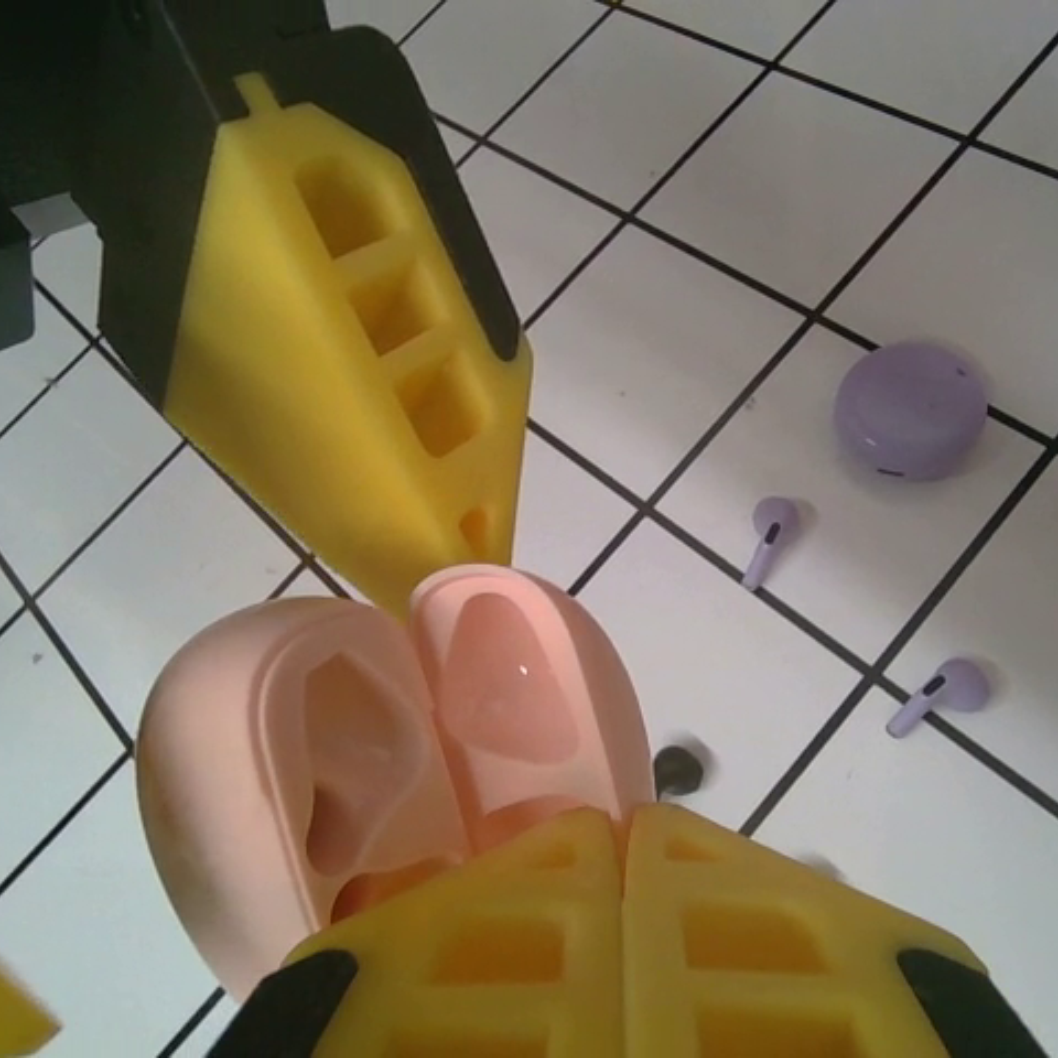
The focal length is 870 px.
Teleop here, how wide is the round lilac case so I can set the jaws (millimeters)? Format: JSON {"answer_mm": 47}
Work out how far the round lilac case is from the camera's viewpoint. (Unit: millimeters) Format: JSON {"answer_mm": 288}
